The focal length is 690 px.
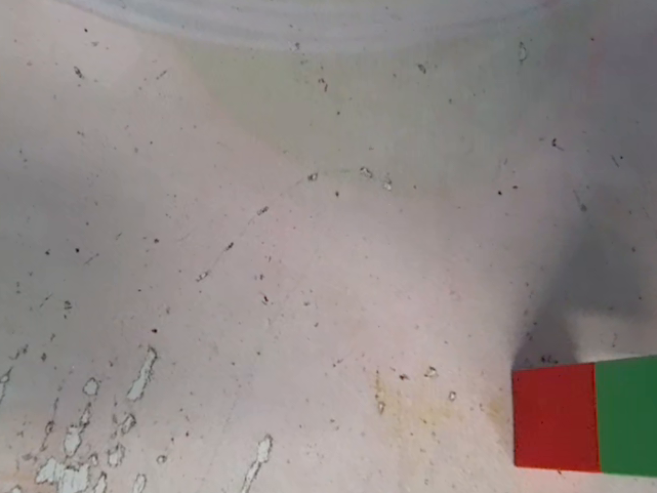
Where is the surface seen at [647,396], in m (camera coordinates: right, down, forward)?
(0.087, 0.040, 0.208)

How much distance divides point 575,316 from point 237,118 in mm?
146

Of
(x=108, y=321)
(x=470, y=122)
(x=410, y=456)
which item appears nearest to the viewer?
(x=108, y=321)

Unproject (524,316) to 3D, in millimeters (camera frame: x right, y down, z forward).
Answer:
(70, 25, 270)

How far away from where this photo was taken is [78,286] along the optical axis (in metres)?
0.207

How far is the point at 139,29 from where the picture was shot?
0.762 ft

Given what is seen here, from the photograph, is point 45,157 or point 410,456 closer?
point 45,157

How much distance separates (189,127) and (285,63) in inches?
1.74

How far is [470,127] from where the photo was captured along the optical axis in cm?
27.8

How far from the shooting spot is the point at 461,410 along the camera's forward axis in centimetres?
25.1

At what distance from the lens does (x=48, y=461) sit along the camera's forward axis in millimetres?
193

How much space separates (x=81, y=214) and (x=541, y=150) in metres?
0.180

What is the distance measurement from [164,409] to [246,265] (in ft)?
0.170

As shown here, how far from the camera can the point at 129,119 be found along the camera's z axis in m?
0.224

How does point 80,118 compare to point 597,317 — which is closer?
point 80,118

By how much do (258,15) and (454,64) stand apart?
0.263 ft

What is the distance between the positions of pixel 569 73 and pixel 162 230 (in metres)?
0.182

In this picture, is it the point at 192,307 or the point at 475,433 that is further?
the point at 475,433

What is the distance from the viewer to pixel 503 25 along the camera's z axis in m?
0.295

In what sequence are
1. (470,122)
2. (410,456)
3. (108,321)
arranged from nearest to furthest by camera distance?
1. (108,321)
2. (410,456)
3. (470,122)

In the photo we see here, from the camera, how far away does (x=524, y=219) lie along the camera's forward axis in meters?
0.279

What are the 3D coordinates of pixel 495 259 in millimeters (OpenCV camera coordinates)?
(59, 6, 270)

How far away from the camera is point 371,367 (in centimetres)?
24.1
